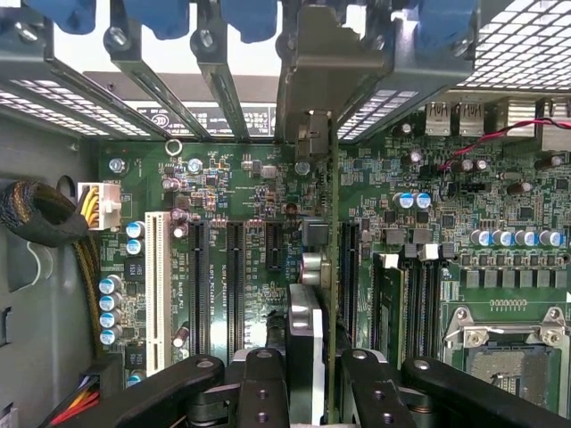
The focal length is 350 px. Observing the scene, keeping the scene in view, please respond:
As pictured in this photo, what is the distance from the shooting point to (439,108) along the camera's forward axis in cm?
17.8

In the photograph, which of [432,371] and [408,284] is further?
[408,284]

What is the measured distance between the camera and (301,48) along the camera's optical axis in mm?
83

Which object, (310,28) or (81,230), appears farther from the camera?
(81,230)

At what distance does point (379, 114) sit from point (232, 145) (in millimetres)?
89

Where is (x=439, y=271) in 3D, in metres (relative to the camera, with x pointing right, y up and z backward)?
(0.085, -0.030, -0.193)

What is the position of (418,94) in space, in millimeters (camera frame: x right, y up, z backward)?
(39, 36, -102)

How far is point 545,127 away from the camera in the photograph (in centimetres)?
16.8

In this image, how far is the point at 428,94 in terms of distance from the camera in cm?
10.2

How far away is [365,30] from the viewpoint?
0.276 feet

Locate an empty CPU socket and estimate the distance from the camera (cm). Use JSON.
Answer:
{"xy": [513, 357], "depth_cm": 20.0}

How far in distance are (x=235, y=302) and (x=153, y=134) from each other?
0.098m

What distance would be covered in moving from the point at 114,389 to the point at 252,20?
0.613 ft

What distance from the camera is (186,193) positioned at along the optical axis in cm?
19.1

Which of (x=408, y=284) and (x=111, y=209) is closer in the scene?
(x=111, y=209)

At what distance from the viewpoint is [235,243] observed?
0.620ft

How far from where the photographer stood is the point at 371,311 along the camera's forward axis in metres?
0.197

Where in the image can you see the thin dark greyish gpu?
(332, 295)

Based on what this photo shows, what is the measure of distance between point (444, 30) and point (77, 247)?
0.589ft
